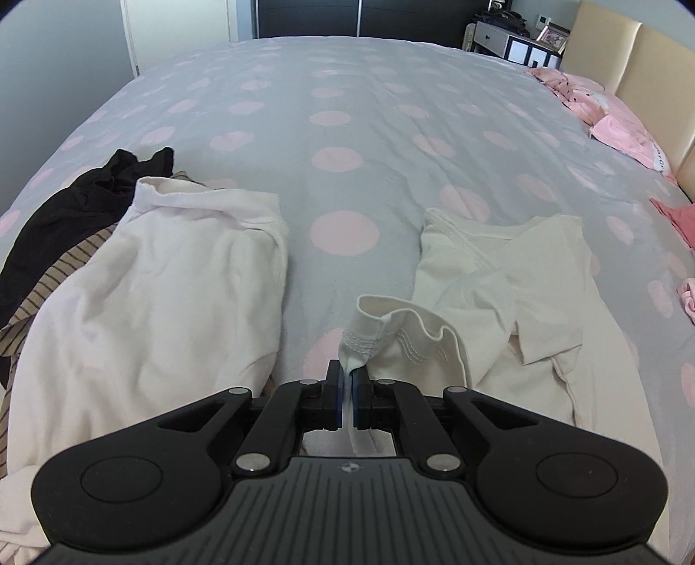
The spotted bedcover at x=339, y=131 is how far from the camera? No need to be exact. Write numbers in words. Forty-nine centimetres.
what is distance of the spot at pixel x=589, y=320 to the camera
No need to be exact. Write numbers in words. Thirty centimetres.
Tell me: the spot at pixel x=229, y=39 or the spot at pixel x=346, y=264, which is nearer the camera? The spot at pixel x=346, y=264.
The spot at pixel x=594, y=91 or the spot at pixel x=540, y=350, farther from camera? The spot at pixel x=594, y=91.
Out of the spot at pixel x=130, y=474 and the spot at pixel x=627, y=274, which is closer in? The spot at pixel x=130, y=474.
